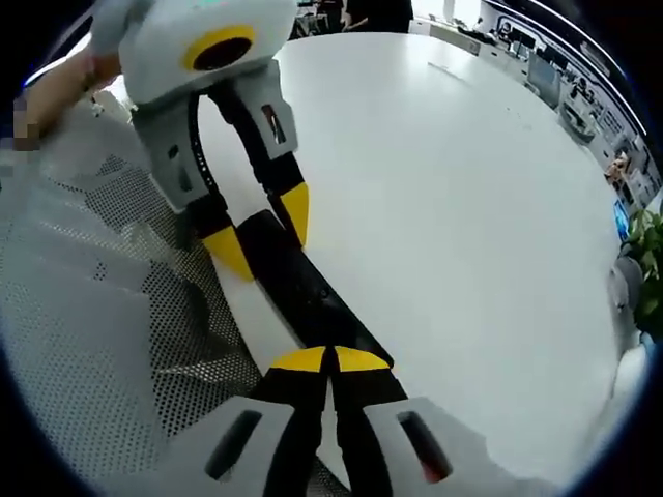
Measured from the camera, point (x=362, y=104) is 25.4 cm away.
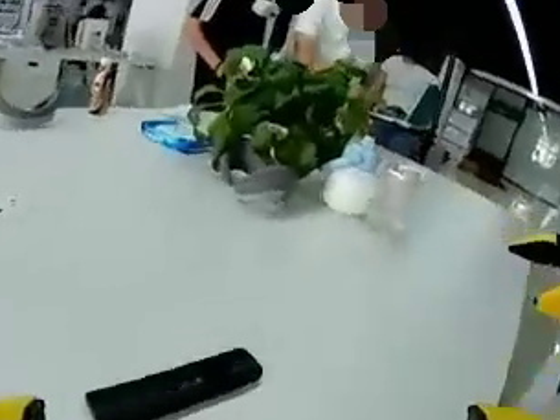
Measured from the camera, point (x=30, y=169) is 55.9 cm away.
